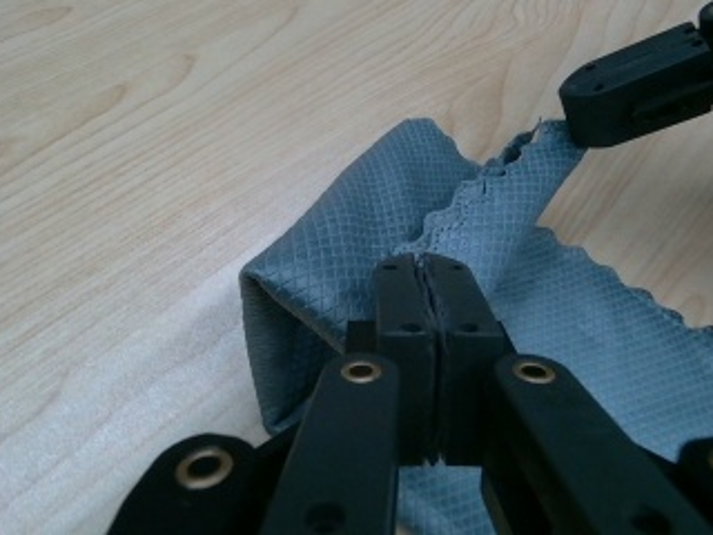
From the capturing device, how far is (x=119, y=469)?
13.0 cm

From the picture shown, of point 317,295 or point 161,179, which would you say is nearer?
point 317,295

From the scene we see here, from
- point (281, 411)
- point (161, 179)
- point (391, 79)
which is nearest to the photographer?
point (281, 411)

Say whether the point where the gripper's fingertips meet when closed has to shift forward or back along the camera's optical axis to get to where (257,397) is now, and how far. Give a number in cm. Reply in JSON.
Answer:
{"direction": "forward", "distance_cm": 1.8}

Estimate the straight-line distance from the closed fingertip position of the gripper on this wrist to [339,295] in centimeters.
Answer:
2.1

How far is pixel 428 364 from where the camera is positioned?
0.078 meters

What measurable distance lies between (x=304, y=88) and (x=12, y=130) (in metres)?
0.114

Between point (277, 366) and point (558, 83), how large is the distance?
212mm

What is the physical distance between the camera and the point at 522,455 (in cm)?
6.1

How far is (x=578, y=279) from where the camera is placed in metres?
0.176

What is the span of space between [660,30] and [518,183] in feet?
0.775

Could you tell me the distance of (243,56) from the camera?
0.729ft

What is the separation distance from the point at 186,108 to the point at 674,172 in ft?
0.727

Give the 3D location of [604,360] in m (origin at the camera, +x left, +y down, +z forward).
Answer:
(-0.086, 0.032, 0.164)

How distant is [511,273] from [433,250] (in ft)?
0.220

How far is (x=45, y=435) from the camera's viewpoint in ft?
0.433

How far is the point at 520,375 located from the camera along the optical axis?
0.229ft

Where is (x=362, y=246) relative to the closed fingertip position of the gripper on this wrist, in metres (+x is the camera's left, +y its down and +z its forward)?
(0.011, -0.013, 0.001)

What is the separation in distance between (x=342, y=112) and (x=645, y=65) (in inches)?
4.60

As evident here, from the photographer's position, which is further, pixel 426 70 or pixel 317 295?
pixel 426 70

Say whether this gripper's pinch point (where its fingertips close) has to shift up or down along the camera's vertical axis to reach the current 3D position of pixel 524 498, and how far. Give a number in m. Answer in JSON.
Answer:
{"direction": "down", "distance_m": 0.024}

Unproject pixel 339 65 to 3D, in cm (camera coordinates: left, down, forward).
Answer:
(0.8, -9.5, 22.8)

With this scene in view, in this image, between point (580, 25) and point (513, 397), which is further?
point (580, 25)

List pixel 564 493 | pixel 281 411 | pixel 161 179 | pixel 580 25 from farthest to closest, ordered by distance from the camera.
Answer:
pixel 580 25, pixel 161 179, pixel 281 411, pixel 564 493

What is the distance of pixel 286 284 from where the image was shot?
0.314ft

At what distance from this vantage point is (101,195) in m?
0.174

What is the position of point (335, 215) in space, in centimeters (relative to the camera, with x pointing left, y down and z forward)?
(0.5, -1.2, 11.3)
